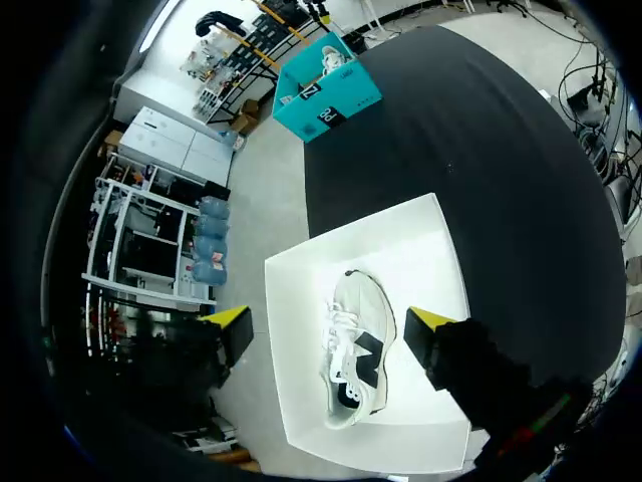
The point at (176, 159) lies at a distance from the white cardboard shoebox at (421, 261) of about 121.9 inches.
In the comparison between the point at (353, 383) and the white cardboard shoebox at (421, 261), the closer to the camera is the point at (353, 383).
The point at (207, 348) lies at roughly 2.4 inches from the camera.
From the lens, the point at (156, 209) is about 85.8 inches away.
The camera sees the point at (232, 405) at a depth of 67.5 inches.
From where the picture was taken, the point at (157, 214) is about 85.5 inches away.
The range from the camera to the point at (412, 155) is 15.9 inches.
